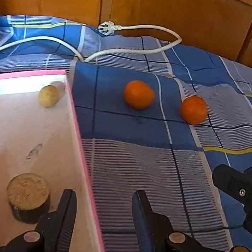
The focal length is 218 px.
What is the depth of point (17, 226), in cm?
16.0
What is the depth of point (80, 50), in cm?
38.6
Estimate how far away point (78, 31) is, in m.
0.409
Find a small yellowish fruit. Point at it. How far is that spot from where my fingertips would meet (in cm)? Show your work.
Where the fingertips would meet: at (102, 195), depth ≈ 13.1 cm
Small yellowish fruit: at (48, 96), depth ≈ 25.0 cm
Forward = object depth − fingertip depth = 25.0 − 13.1 = 11.9 cm
Right of the fingertips ≈ -6.4 cm
Down from the fingertips ≈ -8.5 cm
Total distance = √(forward² + right² + down²) = √(11.9² + (-6.4)² + (-8.5)²) = 16.0 cm
